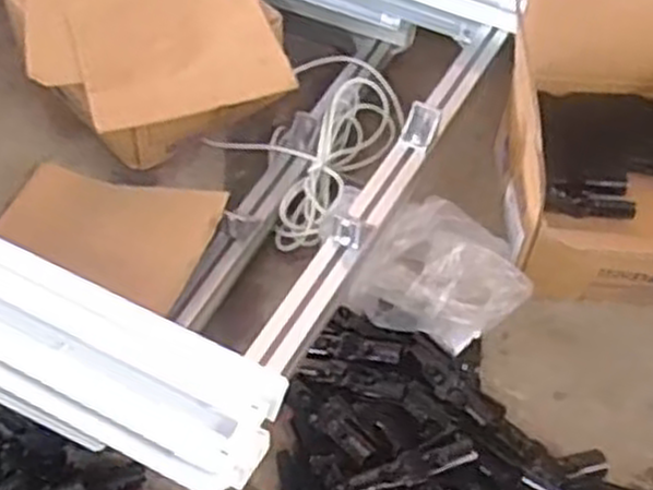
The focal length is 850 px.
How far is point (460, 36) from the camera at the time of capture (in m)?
1.250

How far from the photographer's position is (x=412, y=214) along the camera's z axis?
3.319 feet

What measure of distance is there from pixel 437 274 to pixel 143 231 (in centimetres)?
37.9

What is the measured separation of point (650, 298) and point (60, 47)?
0.838 meters

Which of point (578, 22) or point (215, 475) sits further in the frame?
point (578, 22)

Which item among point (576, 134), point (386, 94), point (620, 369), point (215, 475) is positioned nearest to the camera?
point (215, 475)

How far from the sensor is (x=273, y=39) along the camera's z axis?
1.181m

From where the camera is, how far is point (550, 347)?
1022 mm

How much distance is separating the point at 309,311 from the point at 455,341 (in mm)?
201

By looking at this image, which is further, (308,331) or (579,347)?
(579,347)

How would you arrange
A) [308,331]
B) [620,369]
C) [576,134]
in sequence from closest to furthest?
[308,331] → [620,369] → [576,134]

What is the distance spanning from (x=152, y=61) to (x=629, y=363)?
72.4 cm

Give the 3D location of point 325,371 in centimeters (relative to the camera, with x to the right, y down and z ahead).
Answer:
(0.0, 14.3, 96.0)

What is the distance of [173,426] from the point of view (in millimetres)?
742

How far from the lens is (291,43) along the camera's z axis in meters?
1.352

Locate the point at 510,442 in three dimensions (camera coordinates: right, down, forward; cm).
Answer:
(19.5, 21.0, 90.0)

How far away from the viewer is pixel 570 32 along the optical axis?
115.9cm

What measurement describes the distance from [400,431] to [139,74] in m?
0.584

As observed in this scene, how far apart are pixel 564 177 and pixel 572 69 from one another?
0.217 m

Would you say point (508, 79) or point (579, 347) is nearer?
point (579, 347)

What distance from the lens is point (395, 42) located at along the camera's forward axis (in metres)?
1.356

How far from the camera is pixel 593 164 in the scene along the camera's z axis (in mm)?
1062

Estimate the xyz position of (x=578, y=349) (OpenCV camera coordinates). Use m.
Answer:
(0.304, 0.127, 1.022)
